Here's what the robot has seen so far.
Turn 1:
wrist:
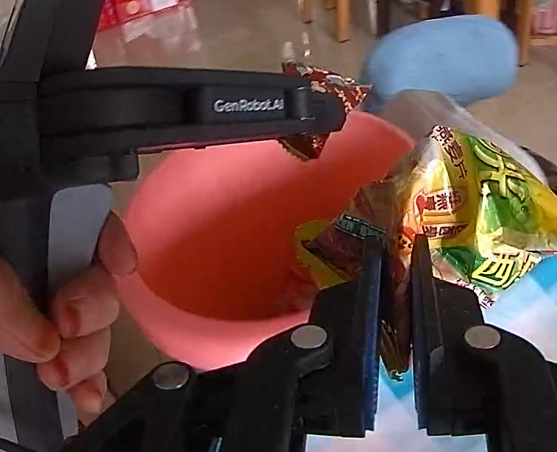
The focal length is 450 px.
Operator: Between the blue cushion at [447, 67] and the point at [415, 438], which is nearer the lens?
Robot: The point at [415, 438]
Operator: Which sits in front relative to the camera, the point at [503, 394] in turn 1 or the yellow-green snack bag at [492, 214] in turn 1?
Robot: The point at [503, 394] in turn 1
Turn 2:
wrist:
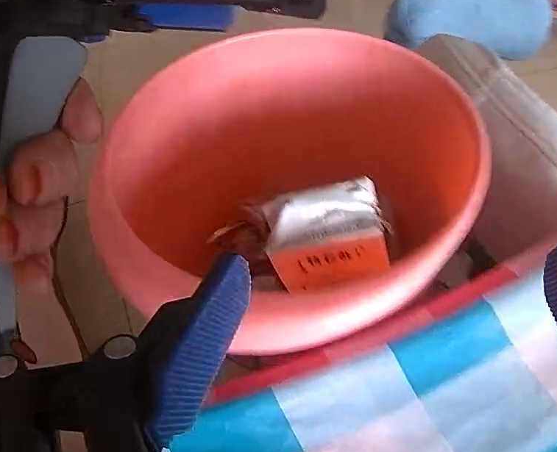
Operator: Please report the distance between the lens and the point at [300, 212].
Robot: 20.3 centimeters
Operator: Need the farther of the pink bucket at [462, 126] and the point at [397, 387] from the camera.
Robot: The pink bucket at [462, 126]
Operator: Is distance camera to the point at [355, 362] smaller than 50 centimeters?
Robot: Yes
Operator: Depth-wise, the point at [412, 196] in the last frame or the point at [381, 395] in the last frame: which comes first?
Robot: The point at [381, 395] in the last frame
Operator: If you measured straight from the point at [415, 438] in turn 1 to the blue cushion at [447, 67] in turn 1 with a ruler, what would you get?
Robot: 49.2 centimeters
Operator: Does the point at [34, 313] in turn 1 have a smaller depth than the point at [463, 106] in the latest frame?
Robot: Yes
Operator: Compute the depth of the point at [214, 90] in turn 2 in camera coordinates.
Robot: 29.9 centimeters
